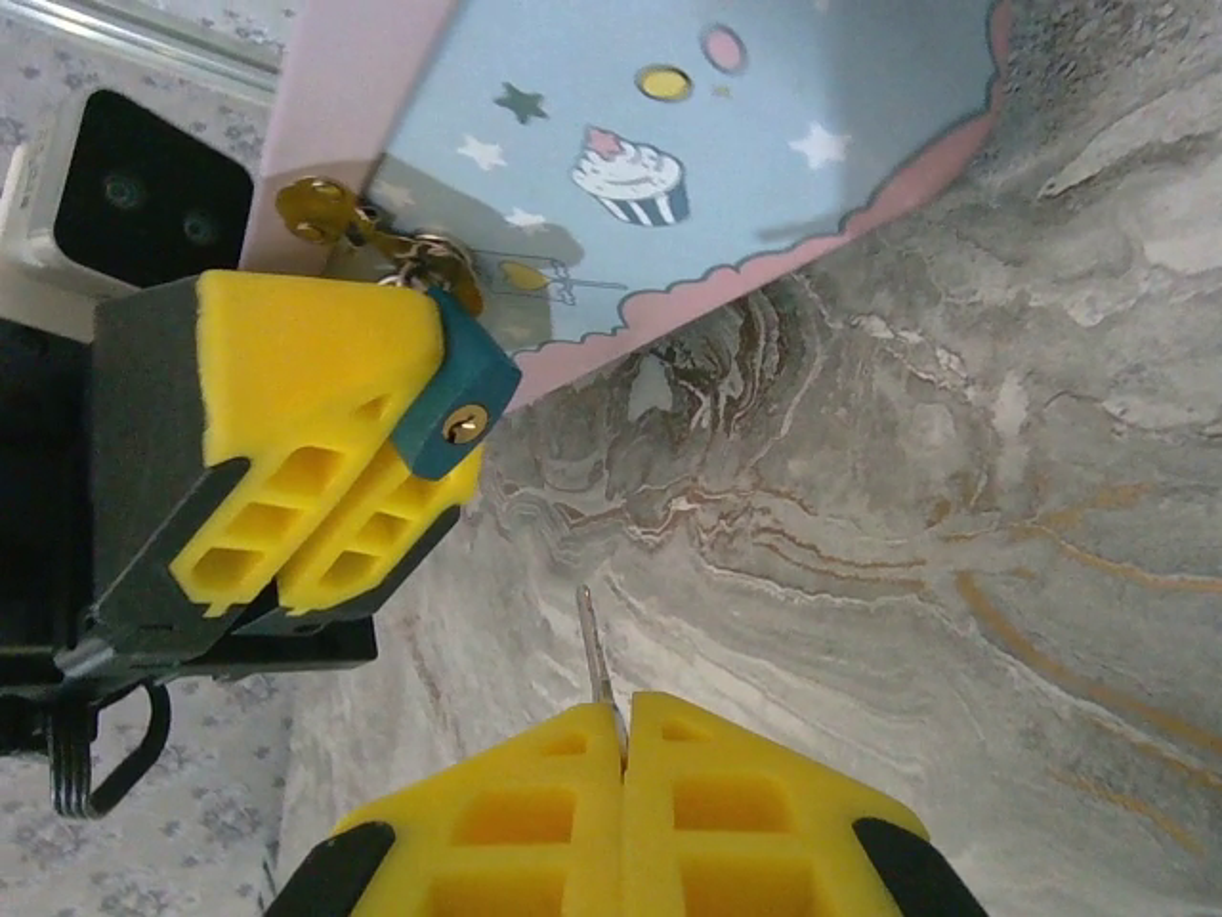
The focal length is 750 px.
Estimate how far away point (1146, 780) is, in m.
0.09
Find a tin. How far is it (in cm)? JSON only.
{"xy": [764, 172], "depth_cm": 10.0}
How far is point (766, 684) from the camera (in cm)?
15.0
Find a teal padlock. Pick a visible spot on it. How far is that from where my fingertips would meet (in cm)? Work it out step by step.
Where the fingertips would meet: pixel (622, 741), depth ≈ 9.3 cm
Teal padlock: pixel (468, 383), depth ≈ 12.0 cm
Forward = object depth - fingertip depth = 12.0 - 9.3 = 2.7 cm
Right of the fingertips ≈ -2.4 cm
Down from the fingertips ≈ -4.8 cm
Straight-line distance = √(forward² + right² + down²) = √(2.7² + (-2.4)² + (-4.8)²) = 6.0 cm
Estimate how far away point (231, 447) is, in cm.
11.0
